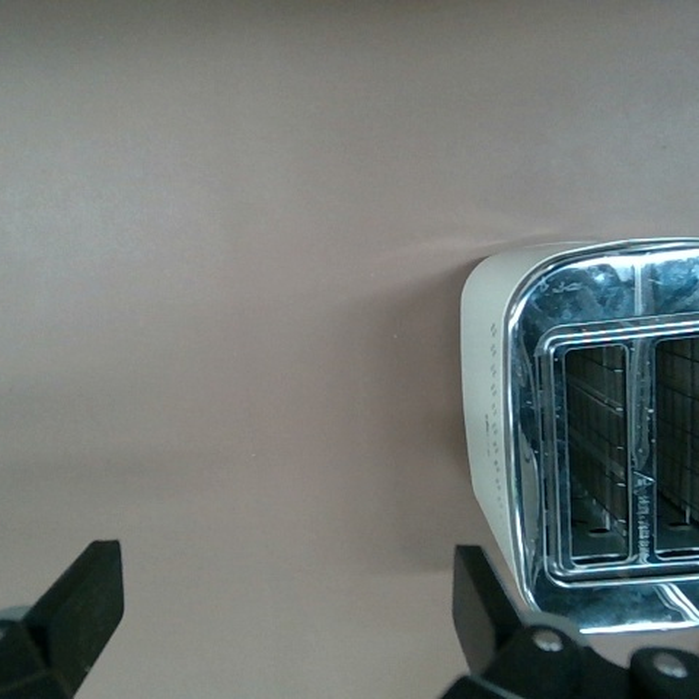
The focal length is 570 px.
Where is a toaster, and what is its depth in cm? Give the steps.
Location: (615, 357)
Opposite edges: (612, 243), (624, 629)
Span in the image = sqrt((624 - 612)^2 + (629 - 243)^2) = 386 px
Actual span ≈ 24.2 cm
Depth = focal length * actual span / span in the image = 570 * 24.2 / 386 = 35.7 cm
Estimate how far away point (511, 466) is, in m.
0.348
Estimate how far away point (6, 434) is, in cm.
55.0
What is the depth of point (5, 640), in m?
0.104
